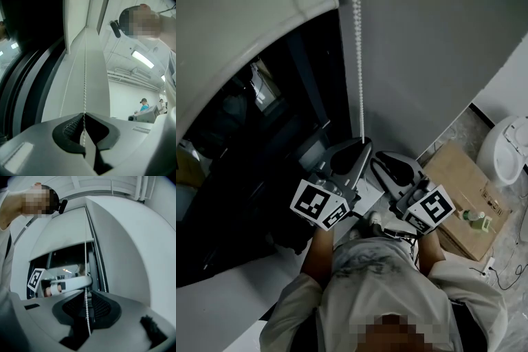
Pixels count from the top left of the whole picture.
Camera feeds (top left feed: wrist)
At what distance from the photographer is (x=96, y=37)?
1.465ft

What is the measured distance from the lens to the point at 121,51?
1.373 meters

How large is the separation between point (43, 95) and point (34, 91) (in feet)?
0.105

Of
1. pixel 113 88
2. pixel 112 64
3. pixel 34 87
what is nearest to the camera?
pixel 34 87

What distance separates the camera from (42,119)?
0.128 m

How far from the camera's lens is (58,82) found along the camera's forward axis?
0.189m

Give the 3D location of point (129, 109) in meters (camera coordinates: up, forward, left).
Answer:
(-0.985, 2.079, -1.875)

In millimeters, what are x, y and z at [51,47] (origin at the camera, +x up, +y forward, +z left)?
(167, 166, 151)

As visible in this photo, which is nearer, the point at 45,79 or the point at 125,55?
the point at 45,79

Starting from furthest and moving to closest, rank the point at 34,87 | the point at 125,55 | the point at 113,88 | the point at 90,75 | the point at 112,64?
1. the point at 113,88
2. the point at 112,64
3. the point at 125,55
4. the point at 90,75
5. the point at 34,87

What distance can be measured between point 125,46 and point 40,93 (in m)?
2.053

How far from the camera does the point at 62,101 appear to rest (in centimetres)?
16.6

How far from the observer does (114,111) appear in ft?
6.426

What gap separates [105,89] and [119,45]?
1.797 metres

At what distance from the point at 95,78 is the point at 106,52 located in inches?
69.99

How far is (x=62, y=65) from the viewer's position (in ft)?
0.733

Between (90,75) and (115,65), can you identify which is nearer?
(90,75)

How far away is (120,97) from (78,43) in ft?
8.257

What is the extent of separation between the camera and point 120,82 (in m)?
2.443

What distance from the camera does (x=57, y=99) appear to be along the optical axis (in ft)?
0.540

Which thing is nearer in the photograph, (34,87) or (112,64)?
(34,87)

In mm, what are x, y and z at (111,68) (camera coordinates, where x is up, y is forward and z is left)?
(817, 2090, -991)

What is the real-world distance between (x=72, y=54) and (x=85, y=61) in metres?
0.094
